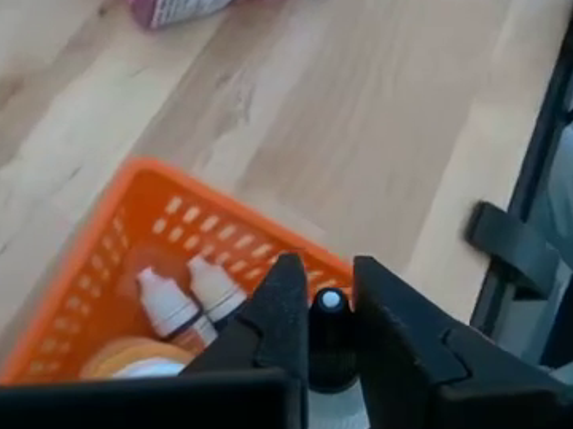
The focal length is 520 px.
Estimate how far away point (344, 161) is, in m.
0.25
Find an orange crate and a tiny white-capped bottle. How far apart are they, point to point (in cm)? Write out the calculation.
Orange crate: at (163, 220), depth ≈ 18.4 cm
Tiny white-capped bottle: at (180, 323), depth ≈ 18.7 cm
Gap in the image plane ≈ 3.8 cm
Depth gap = 18.7 − 18.4 = 0.3 cm
Straight-line distance = √(gap in the image plane² + depth gap²) = √(3.8² + 0.3²) = 3.8 cm
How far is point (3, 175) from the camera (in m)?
0.20
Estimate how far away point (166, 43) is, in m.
0.23
